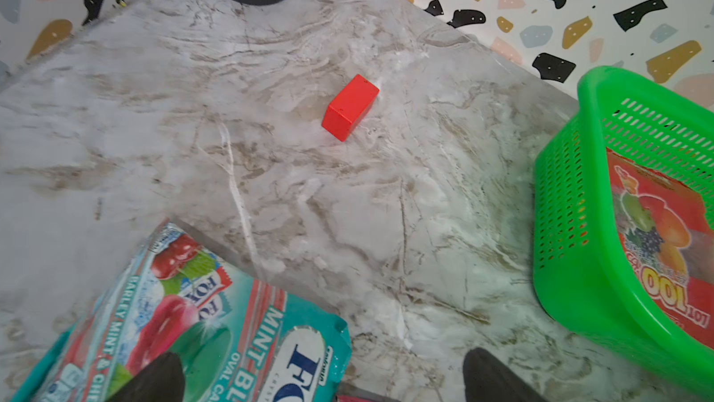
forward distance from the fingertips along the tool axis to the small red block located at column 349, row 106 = 22.0 centimeters
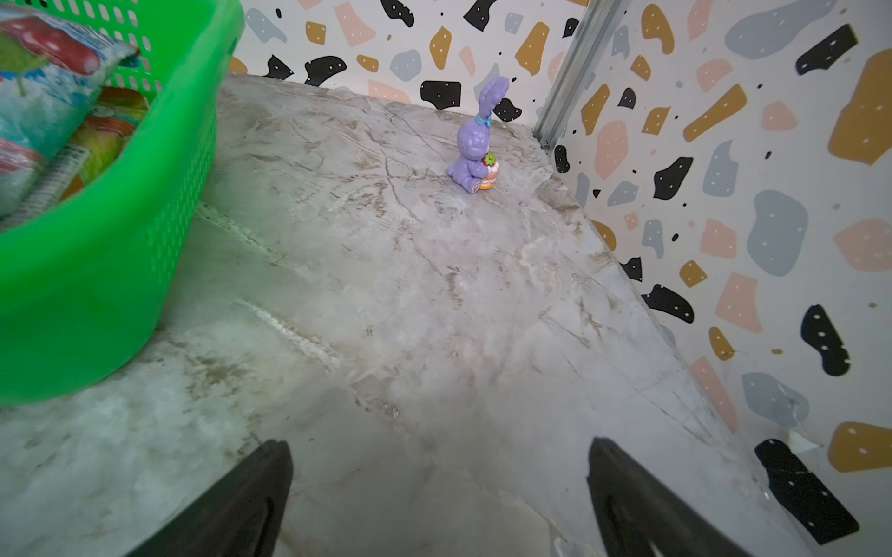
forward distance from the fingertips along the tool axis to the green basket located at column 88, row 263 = 0.7 centimeters
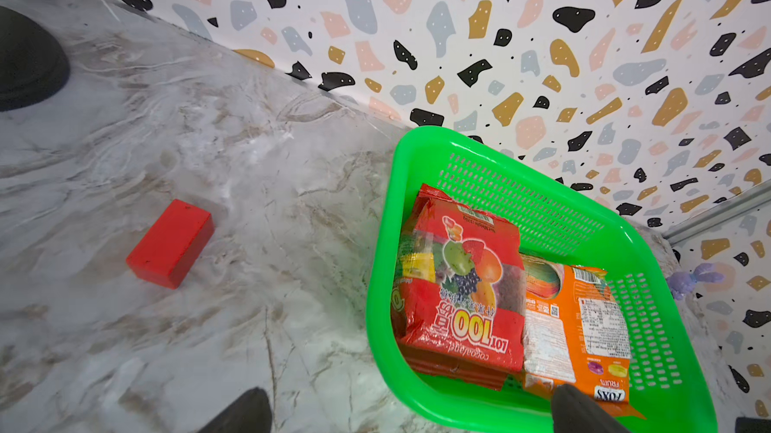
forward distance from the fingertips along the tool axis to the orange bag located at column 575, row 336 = 16.9 centimeters
